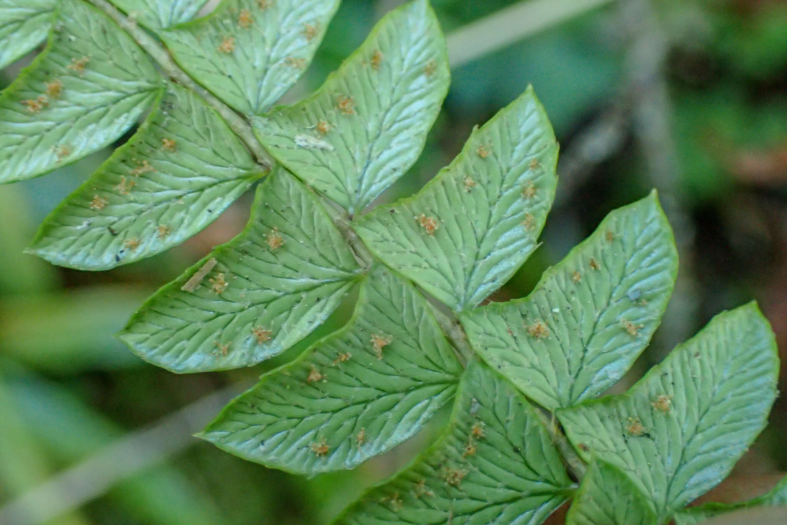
In camera coordinates, the point at 268,37 has a depth of 3 inches.
Straight-line distance, the point at 7,20 to the point at 291,5: 1 inch.
The depth at the point at 291,5 is 3 inches.
